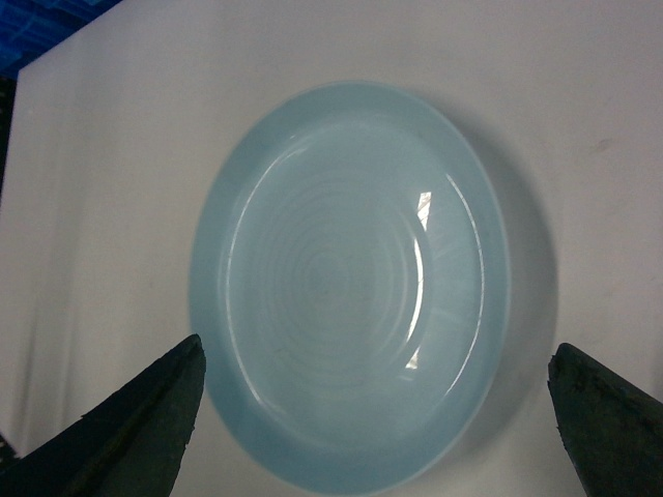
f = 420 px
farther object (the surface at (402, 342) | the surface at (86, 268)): The surface at (86, 268)
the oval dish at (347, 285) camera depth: 200 mm
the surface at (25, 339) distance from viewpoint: 459 mm
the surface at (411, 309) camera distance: 178 mm
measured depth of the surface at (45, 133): 498 mm
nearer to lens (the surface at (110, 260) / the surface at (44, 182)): The surface at (110, 260)
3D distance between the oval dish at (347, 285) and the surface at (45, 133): 494 mm
